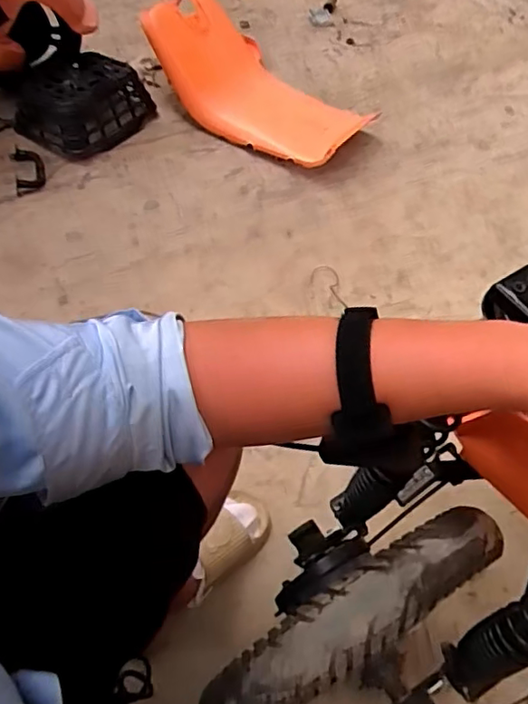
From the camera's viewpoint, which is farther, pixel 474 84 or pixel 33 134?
pixel 474 84

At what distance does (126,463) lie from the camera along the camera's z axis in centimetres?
36.9

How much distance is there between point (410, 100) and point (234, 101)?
0.567 metres

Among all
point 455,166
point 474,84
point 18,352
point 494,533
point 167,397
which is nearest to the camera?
point 18,352

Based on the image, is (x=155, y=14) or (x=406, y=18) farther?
(x=406, y=18)

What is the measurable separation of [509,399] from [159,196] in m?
1.205

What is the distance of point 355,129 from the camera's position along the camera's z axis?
1.479 metres

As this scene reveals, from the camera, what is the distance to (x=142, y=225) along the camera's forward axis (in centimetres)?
131.8

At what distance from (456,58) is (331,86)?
20.57 inches

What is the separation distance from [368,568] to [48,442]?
33.7 centimetres

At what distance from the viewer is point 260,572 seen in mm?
913

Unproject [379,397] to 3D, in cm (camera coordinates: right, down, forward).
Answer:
(7.1, 2.8, 35.5)

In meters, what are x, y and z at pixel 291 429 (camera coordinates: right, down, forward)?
(0.018, 0.051, 0.378)

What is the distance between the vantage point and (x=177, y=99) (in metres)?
1.620

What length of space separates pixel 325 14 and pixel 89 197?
1.238m

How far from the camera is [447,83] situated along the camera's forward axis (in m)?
1.828

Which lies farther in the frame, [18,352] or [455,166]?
[455,166]

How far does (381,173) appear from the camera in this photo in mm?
1514

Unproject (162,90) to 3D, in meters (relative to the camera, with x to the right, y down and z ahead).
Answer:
(-0.294, -0.759, 1.627)

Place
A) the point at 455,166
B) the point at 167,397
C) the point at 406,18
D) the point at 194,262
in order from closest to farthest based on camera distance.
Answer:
the point at 167,397 → the point at 194,262 → the point at 455,166 → the point at 406,18

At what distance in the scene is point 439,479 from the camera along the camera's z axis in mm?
745

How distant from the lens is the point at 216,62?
152.3 centimetres

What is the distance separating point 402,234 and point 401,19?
1159mm
